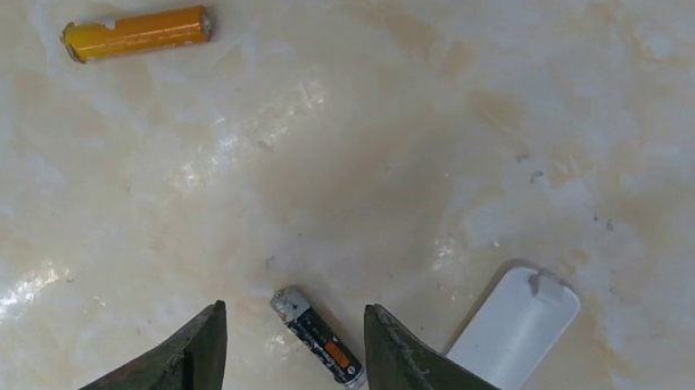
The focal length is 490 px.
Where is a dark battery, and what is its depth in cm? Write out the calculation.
Location: (298, 315)
Edges: (277, 291), (360, 385)
Apparent span = sqrt((360 - 277)^2 + (385 - 291)^2) = 125 px
True span ≈ 4.4 cm
Distance = focal length * true span / apparent span = 490 * 4.4 / 125 = 17.2 cm
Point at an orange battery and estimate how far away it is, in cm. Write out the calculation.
Location: (171, 28)
Edges: (63, 44), (211, 24)
Apparent span = sqrt((211 - 63)^2 + (44 - 24)^2) = 149 px
True span ≈ 4.5 cm
Distance = focal length * true span / apparent span = 490 * 4.5 / 149 = 14.8 cm
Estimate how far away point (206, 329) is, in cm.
11.8
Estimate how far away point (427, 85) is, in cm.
14.5
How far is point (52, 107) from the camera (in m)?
0.160
